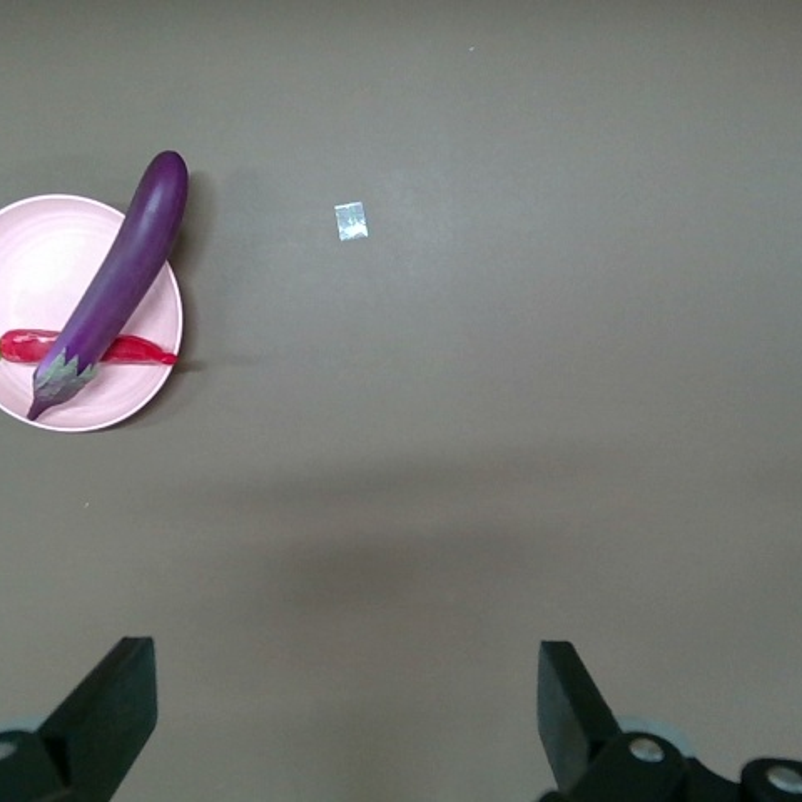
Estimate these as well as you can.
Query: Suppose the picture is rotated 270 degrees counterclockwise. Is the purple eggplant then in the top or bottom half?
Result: top
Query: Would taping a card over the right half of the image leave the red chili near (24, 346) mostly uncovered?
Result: yes
